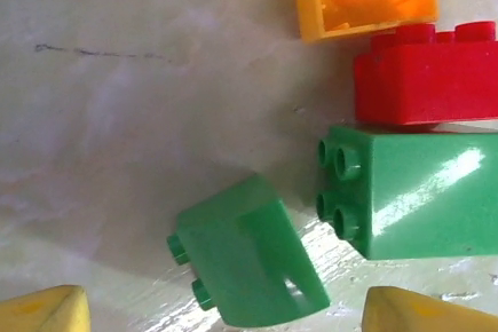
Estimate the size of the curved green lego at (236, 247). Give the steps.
Real size ~ 3.9 cm
Endpoints: (212, 197), (274, 324)
Size in pixels = sqrt((274 - 212)**2 + (324 - 197)**2) = 141 px
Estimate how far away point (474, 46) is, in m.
0.108
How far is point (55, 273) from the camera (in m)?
0.137
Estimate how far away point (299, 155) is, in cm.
13.9
